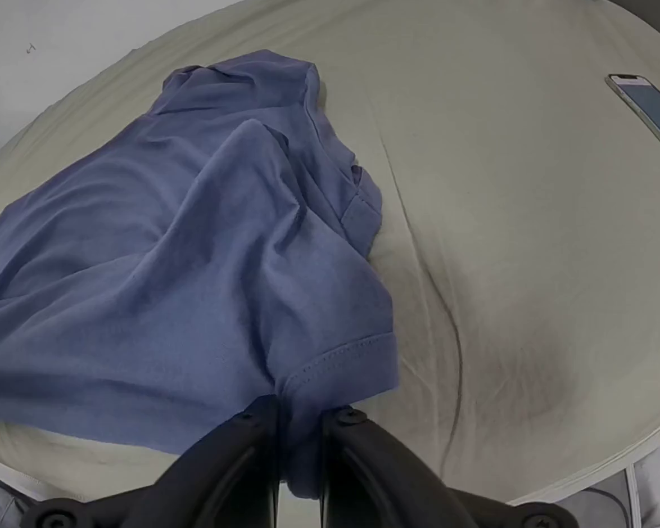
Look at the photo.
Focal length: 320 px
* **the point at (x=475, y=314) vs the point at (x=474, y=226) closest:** The point at (x=475, y=314)
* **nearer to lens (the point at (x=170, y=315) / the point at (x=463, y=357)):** The point at (x=463, y=357)
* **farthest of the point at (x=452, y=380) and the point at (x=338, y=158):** The point at (x=338, y=158)
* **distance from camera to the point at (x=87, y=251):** 206mm
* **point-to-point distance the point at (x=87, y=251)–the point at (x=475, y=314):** 272mm
